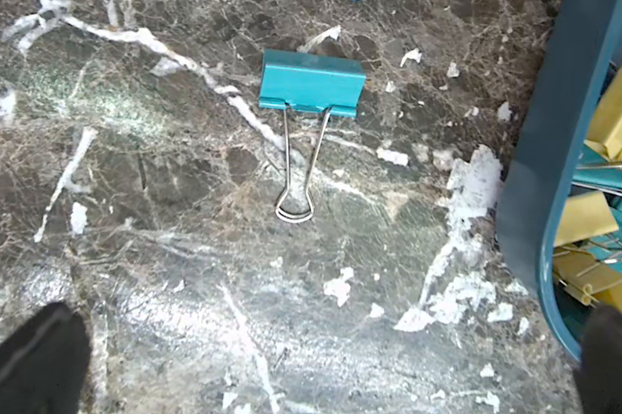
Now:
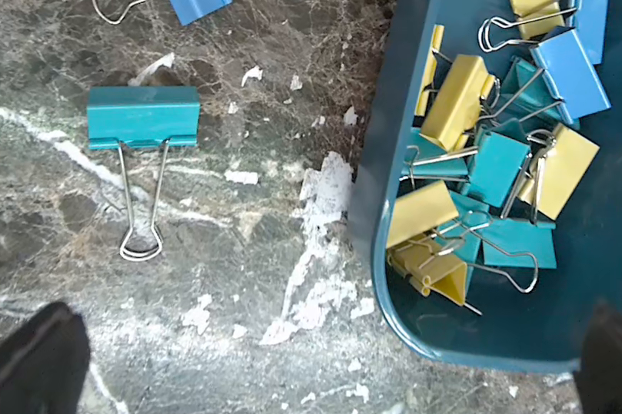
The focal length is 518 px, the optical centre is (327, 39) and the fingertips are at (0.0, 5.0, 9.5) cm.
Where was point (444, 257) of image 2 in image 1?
[606, 268]
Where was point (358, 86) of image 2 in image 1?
[515, 82]
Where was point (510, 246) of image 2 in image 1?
out of view
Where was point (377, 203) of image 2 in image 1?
[544, 200]
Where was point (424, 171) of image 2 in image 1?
[585, 177]
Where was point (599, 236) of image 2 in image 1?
out of view
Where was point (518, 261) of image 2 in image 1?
out of view
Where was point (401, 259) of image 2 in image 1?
[556, 264]
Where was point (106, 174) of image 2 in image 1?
[269, 134]
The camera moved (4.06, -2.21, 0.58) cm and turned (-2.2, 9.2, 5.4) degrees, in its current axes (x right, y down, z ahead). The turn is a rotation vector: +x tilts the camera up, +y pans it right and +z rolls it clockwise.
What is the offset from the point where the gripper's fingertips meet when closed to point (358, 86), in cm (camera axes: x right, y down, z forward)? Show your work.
Same point in image 1: (515, 82)
Lens distortion: small
With the camera's turn undone = (515, 82) rotated by (2.2, -9.2, -5.4) degrees = (427, 47)
Parallax in x = 427 − 358 = 69 px
Pixels from centre = 427 − 327 = 100 px
Depth = (focal length × move right − pixels from centre × move ahead) ÷ parallax = (518 × 4.06 − 100 × 0.58) ÷ 69 = (2103.08 − 58) ÷ 69 = 2045.08 ÷ 69 = 29.6 cm
Right of the camera ≈ 1.8 cm
Down from the camera ≈ 2.5 cm
From the fingertips = (right, down, depth) − fingertips = (1.8, 2.5, 29.6) − (0.0, 5.0, 9.5) = (1.8, -2.5, 20.1) cm
Between the fingers? no
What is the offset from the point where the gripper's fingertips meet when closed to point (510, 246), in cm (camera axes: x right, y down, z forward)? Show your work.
Same point in image 1: out of view, so can't triangulate
Estimated depth ≈ 30.8 cm
Right of the camera ≈ 10.9 cm
Down from the camera ≈ 11.6 cm
From the fingertips = (right, down, depth) − fingertips = (10.9, 11.6, 30.8) − (0.0, 5.0, 9.5) = (10.9, 6.6, 21.3) cm
Between the fingers? no
